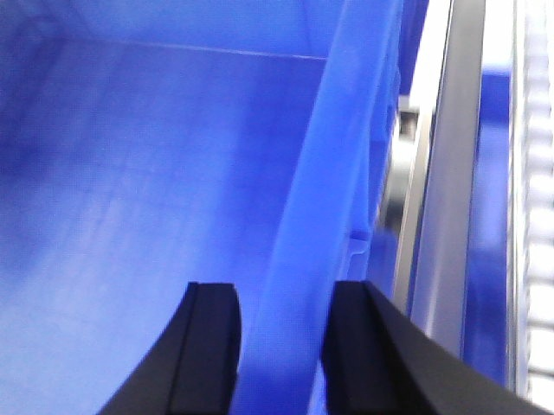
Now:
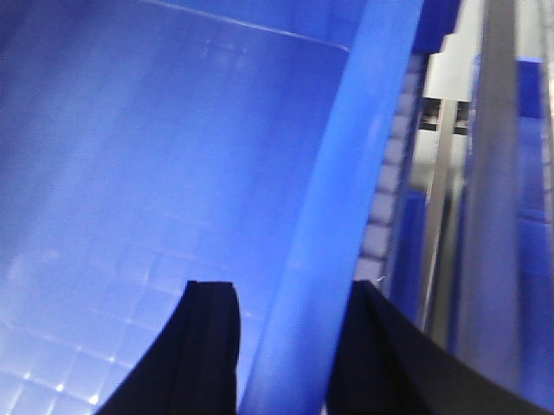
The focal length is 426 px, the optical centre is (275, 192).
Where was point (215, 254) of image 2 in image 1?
[234, 211]
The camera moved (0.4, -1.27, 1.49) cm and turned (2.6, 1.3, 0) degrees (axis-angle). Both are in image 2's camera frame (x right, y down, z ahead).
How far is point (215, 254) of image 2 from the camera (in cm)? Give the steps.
In image 1: (234, 211)
Lens distortion: small
Without the rotation = (234, 211) rotated by (-2.6, -1.3, 0) degrees = (224, 230)
Parallax in y = 230 − 254 = -24 px
Pixels from centre = 230 − 192 = 38 px
Depth = (focal length × move down − pixels from centre × move ahead) ÷ parallax = (426 × (-1.27) − 38 × 1.49) ÷ (-24) = (-541.02 − 56.62) ÷ (-24) = -597.64 ÷ (-24) = 24.9 cm
